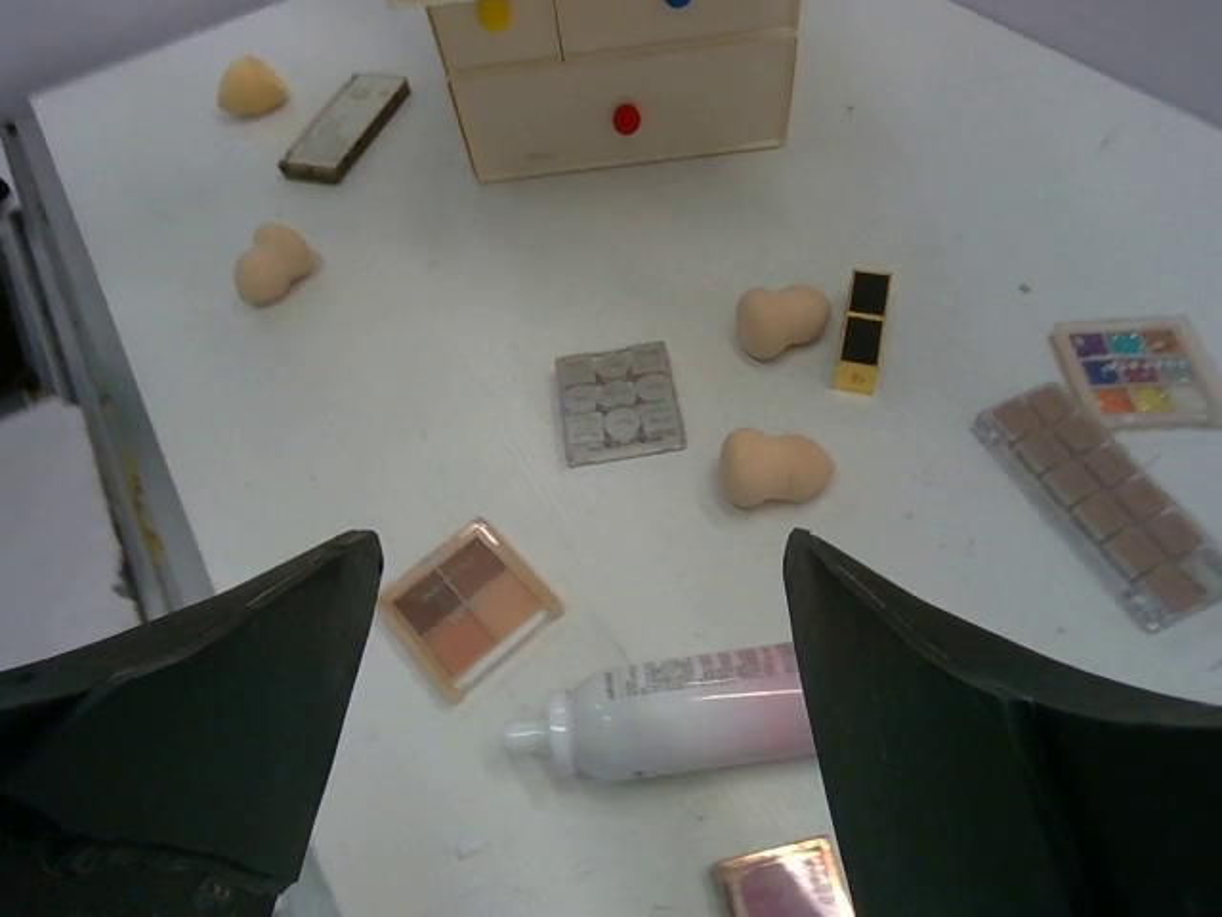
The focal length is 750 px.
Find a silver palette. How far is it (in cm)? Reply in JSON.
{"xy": [617, 392], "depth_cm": 41.7}
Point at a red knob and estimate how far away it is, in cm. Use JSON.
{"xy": [625, 123], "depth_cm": 51.0}
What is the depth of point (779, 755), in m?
0.298
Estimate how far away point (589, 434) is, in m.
0.404
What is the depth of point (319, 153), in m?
0.572
